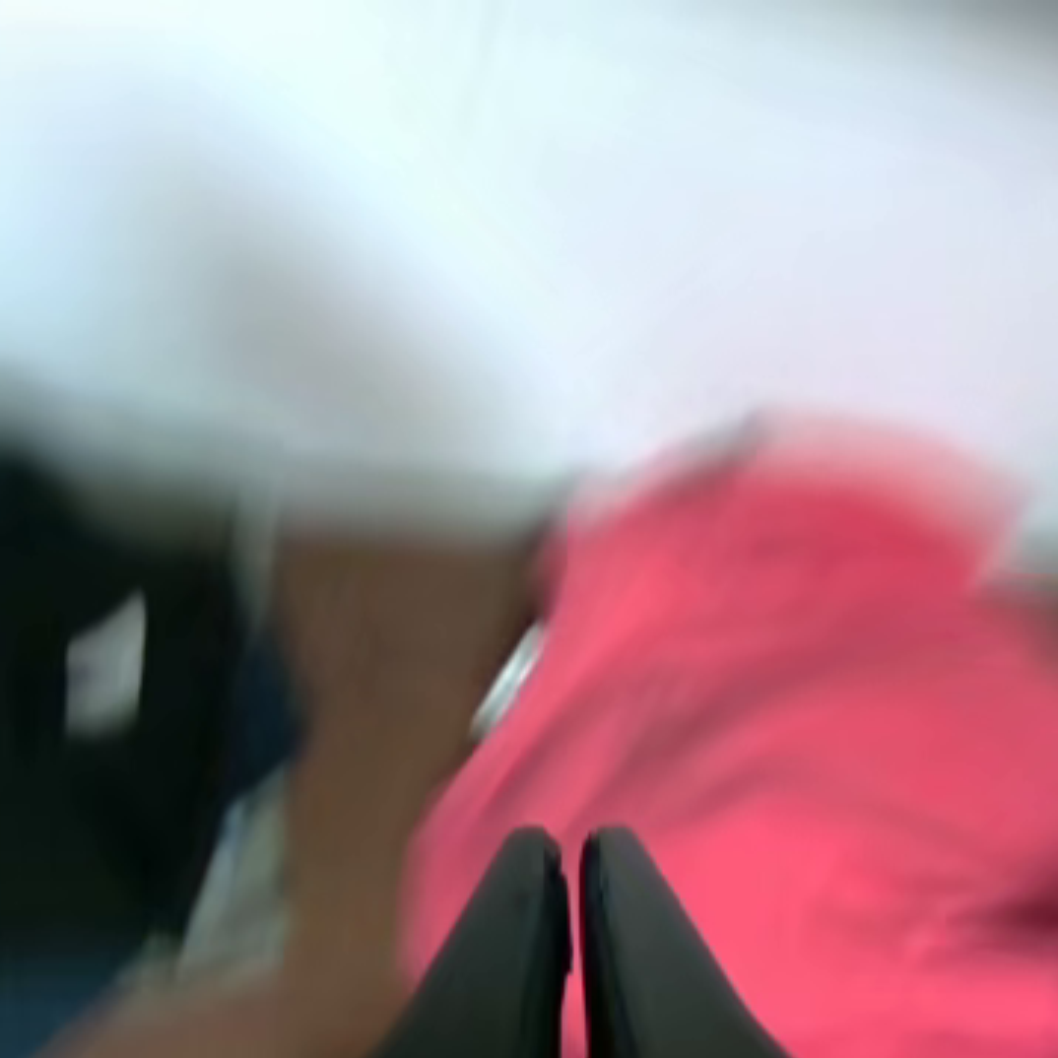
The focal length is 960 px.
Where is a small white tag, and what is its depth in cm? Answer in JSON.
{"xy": [110, 648], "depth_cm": 39.3}
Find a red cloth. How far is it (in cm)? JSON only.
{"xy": [808, 601], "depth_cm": 56.4}
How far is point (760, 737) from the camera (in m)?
0.50
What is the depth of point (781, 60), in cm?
34.7
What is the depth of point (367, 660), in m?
0.55
